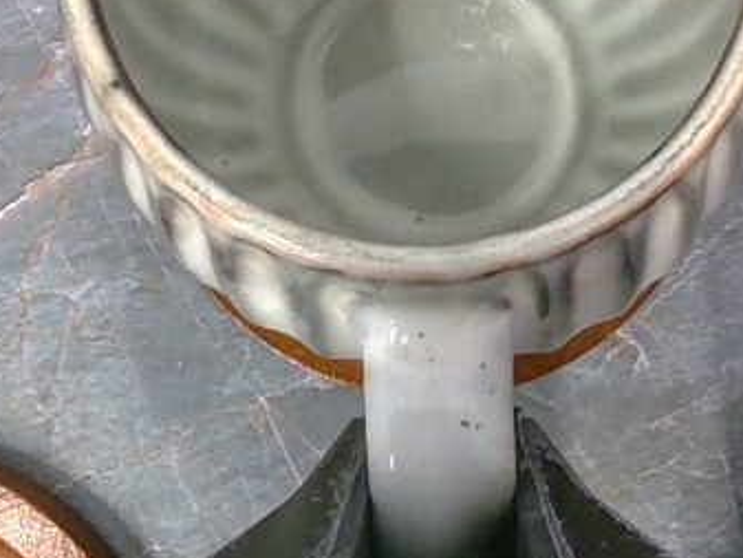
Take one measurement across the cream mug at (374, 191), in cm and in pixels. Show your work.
Real size: about 7.7 cm
Edge pixels: (128, 191), (726, 191)
Size in pixels = 726 - 128 = 598 px
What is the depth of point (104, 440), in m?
0.189
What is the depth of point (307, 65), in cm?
17.4
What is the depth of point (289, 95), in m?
0.172
